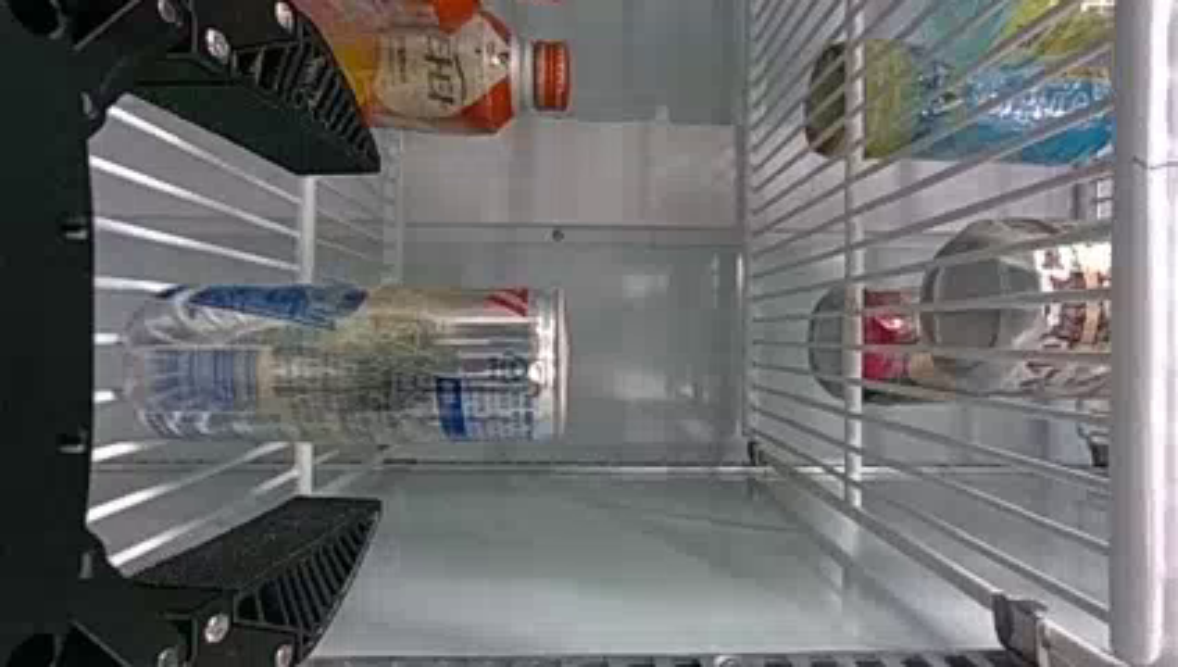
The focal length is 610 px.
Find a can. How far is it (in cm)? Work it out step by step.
Position in the image: (270, 362)
Edge pixels: (129, 365), (565, 365)
Apparent span = 565 - 129 = 436 px
Actual span ≈ 13.5 cm
Depth = focal length * actual span / apparent span = 610 * 13.5 / 436 = 18.9 cm
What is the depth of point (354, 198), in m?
0.45
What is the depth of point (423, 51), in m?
0.31
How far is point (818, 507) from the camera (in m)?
0.37
